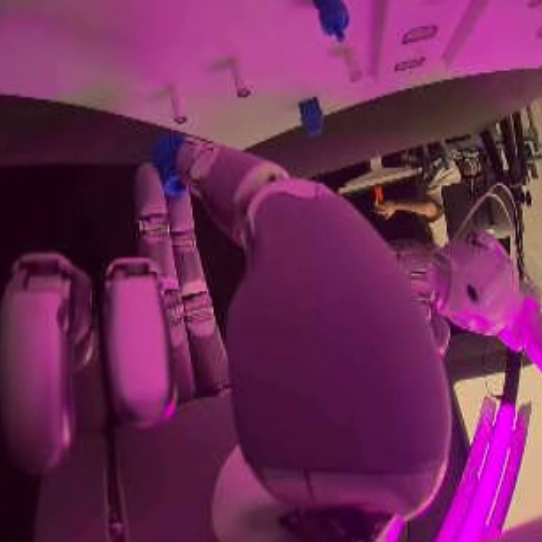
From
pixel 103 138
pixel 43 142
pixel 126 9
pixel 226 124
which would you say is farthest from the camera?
pixel 226 124

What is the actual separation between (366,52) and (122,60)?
15.4 cm

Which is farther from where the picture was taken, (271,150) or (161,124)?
(271,150)

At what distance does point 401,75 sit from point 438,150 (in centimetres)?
127.4

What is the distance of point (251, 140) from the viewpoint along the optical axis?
260 millimetres

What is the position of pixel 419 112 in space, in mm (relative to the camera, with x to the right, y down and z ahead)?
(220, -177, 282)

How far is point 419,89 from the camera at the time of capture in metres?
0.21

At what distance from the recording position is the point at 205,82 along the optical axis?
12.9 centimetres

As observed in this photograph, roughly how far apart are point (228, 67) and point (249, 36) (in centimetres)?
2.6

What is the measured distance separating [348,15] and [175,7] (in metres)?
0.08

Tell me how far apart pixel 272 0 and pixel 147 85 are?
8.0cm

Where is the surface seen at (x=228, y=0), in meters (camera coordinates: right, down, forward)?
(-0.015, -0.093, 0.075)

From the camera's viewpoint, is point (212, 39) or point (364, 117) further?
point (364, 117)

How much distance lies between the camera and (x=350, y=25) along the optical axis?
0.11m

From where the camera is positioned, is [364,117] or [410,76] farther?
[364,117]

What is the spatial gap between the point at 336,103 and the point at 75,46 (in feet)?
0.72

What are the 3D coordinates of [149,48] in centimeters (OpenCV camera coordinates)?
(-5.6, -8.6, 8.4)

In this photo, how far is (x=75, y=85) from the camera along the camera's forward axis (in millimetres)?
80

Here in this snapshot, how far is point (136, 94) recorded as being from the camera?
11.2cm

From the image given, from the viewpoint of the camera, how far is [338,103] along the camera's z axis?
0.699 ft

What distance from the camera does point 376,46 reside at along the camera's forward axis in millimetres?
123

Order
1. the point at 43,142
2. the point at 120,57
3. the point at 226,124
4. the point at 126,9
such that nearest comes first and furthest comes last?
the point at 126,9
the point at 120,57
the point at 43,142
the point at 226,124

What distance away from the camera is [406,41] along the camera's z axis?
0.11 m
